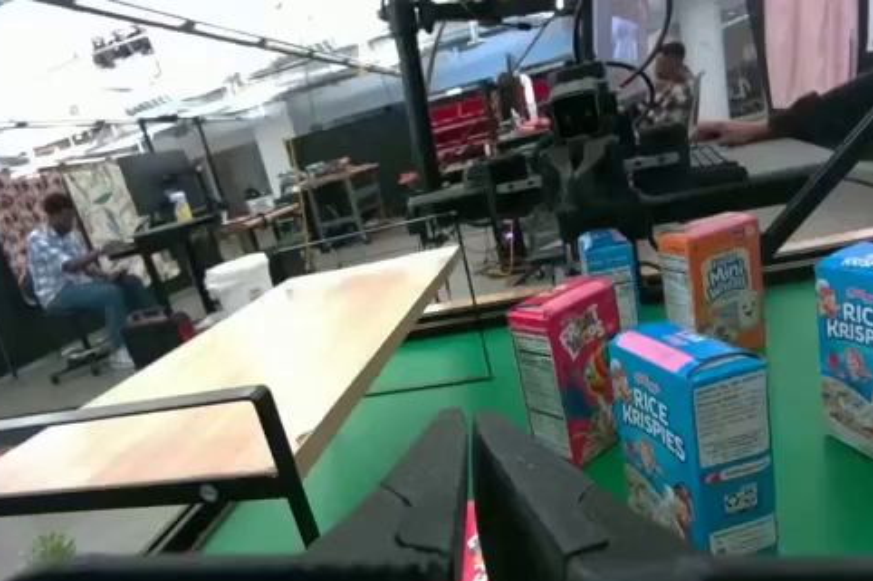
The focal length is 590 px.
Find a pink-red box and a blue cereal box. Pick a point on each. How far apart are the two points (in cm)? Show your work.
Pink-red box: at (564, 323), depth ≈ 40.4 cm
Blue cereal box: at (689, 380), depth ≈ 27.1 cm
Gap across the image ≈ 3.8 cm
Depth gap = 40.4 - 27.1 = 13.3 cm
Distance = sqrt(gap across the image^2 + depth gap^2) = sqrt(3.8^2 + 13.3^2) = 13.8 cm
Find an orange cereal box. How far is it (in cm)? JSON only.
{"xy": [709, 252], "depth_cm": 50.6}
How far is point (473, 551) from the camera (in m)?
0.365
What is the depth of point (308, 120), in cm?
490.6
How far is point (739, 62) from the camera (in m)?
4.530
